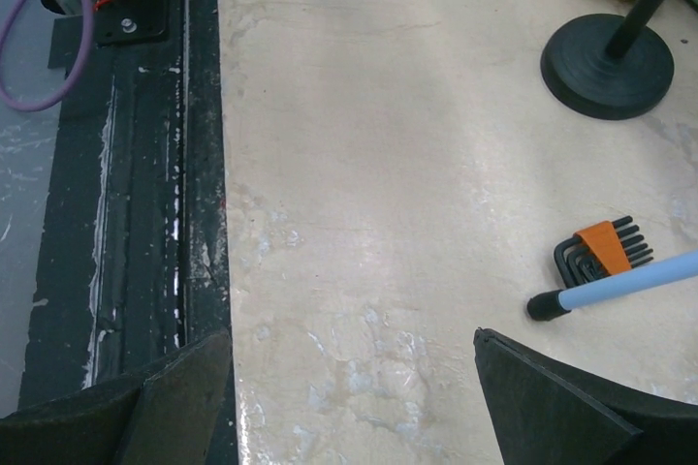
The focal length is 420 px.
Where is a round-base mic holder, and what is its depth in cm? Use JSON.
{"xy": [606, 65], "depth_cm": 35.8}
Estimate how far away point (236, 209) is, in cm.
34.8
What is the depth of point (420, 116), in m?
0.37
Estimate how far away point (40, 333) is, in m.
0.31
